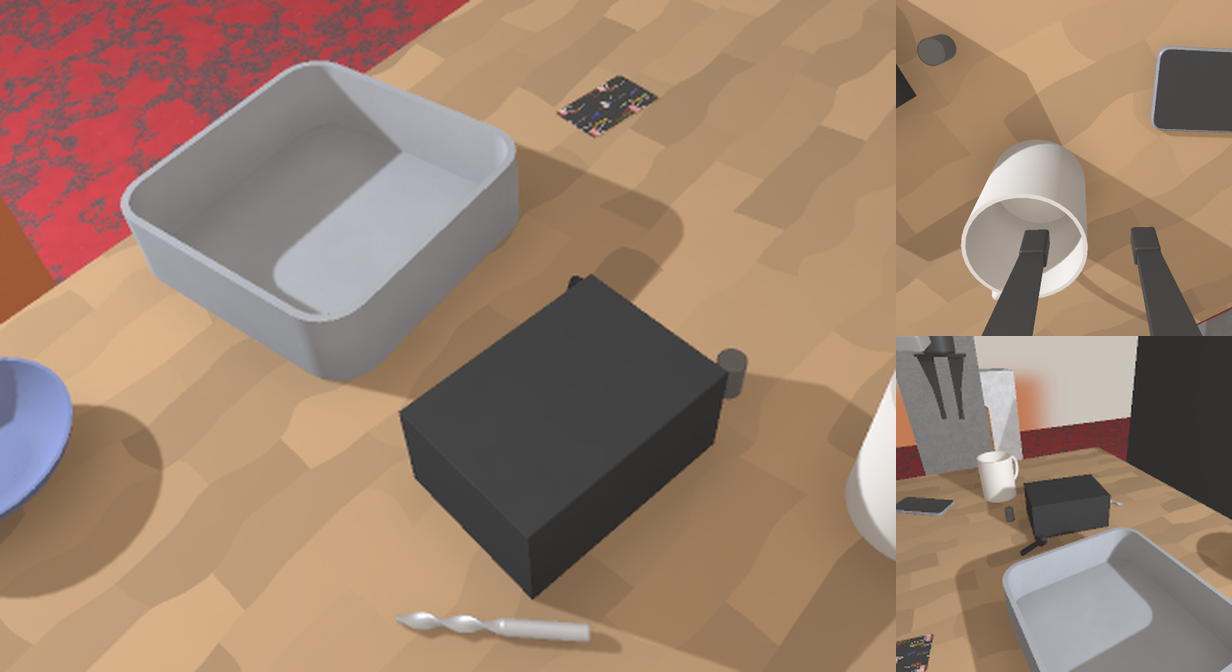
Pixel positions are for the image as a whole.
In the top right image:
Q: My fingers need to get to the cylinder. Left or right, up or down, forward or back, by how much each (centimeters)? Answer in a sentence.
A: Getting the fingertips onto the cylinder requires moving 11.5 centimeters to the left, 4.7 centimeters up and 19.2 centimeters forward.
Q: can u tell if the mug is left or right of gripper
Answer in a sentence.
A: To center on the mug, the arm must translate left.
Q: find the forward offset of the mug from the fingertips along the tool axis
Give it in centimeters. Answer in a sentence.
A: Looking down the gripper's axis, the fingertips are behind the mug by 21.6 centimeters.
